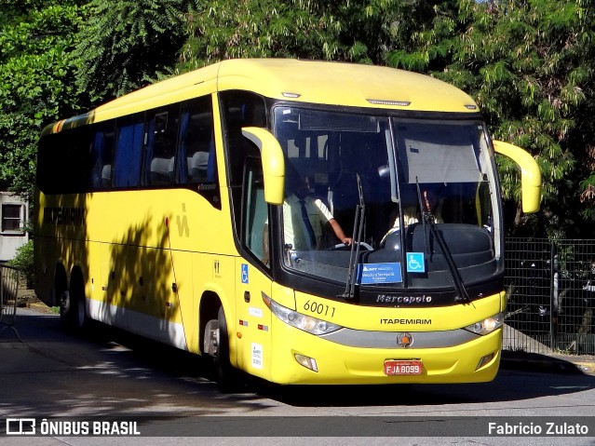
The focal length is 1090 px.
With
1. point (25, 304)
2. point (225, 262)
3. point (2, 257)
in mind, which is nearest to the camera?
point (225, 262)

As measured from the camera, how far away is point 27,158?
33.5 meters

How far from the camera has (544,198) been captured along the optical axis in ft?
63.0

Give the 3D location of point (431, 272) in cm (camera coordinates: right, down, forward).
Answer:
(139, 51, 1132)

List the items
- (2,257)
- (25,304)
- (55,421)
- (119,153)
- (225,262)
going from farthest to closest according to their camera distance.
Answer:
(2,257), (25,304), (119,153), (225,262), (55,421)

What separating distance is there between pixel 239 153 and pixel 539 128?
8.27 m

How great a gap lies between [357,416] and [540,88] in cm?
980

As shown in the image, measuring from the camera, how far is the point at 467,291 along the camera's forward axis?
1141 cm

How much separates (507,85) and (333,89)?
802 centimetres

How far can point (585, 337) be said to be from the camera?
17.7m

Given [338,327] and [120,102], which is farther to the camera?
[120,102]

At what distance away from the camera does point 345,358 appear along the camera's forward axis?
1096 centimetres

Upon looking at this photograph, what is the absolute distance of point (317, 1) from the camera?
794 inches

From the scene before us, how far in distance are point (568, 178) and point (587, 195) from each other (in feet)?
2.81

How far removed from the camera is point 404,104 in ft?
38.9

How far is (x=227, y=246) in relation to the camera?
40.7ft

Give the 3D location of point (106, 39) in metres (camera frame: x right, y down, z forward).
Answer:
(-4.72, -4.53, 26.95)

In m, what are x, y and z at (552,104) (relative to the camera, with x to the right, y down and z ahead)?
(4.39, -2.03, 18.75)

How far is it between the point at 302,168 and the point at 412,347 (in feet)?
7.10

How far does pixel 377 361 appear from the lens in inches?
436

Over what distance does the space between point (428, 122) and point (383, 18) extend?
30.0ft

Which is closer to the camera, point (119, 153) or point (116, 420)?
point (116, 420)

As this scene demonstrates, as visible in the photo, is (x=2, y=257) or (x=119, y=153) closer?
(x=119, y=153)
